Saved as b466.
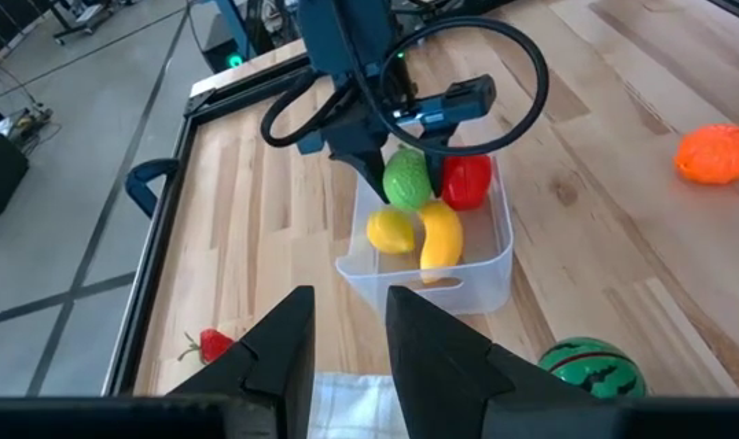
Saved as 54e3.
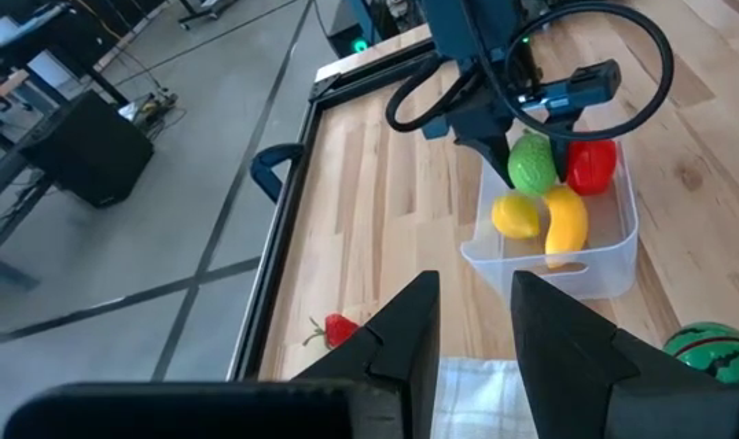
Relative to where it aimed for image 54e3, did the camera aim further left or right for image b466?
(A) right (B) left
A
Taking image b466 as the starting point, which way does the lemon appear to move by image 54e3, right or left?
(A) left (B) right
B
